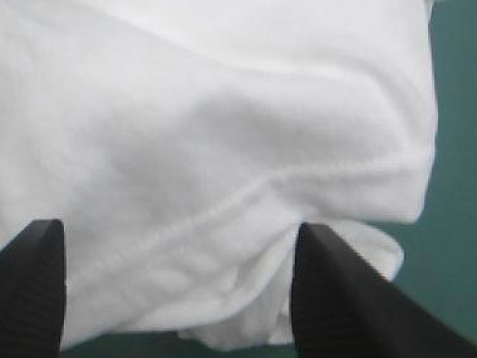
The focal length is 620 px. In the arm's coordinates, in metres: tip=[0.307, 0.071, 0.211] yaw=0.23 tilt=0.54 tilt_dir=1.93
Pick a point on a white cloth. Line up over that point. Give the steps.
White cloth: at (193, 75)
Spot straight below the gripper: (188, 249)
Error right in the image ≈ 0.001 m
Error up in the image ≈ 0.046 m
Image right, in the arm's axes = (cos(yaw), sin(yaw)) = (cos(0.23), sin(0.23)) = (0.974, 0.228)
Image up, in the arm's axes = (-sin(yaw), cos(yaw)) = (-0.228, 0.974)
Move = error right × image right + error up × image up = 0.001 × (0.974, 0.228) + 0.046 × (-0.228, 0.974) = (-0.010, 0.045) m
New position = tip + move = (0.307, 0.071) + (-0.010, 0.045) = (0.297, 0.116) m
Distance to move = √((-0.010)² + 0.045²) = 0.046 m
Already lined up (within 0.02 m)? 0.046 ≥ 0.02, so no
